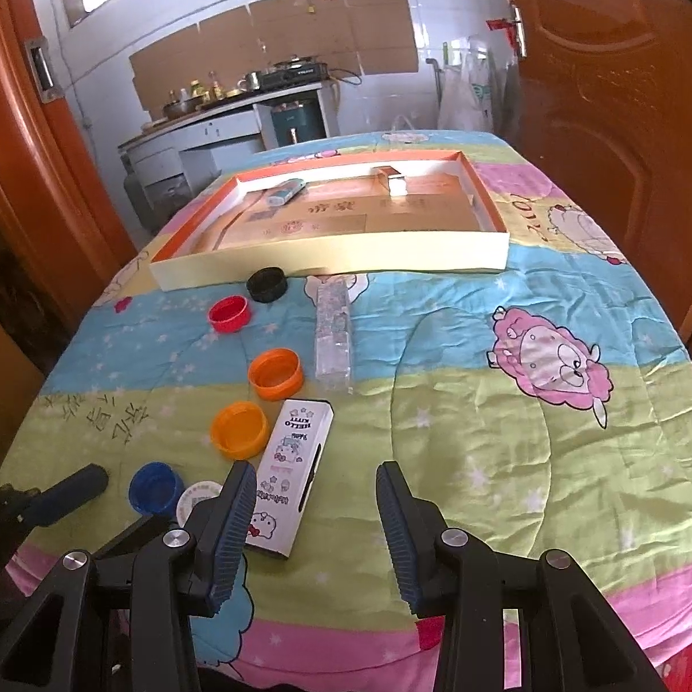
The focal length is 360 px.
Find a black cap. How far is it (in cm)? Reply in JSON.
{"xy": [266, 284], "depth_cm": 25.8}
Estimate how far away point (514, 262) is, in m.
0.231
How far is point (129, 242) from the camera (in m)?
0.386
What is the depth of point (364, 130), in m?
1.704
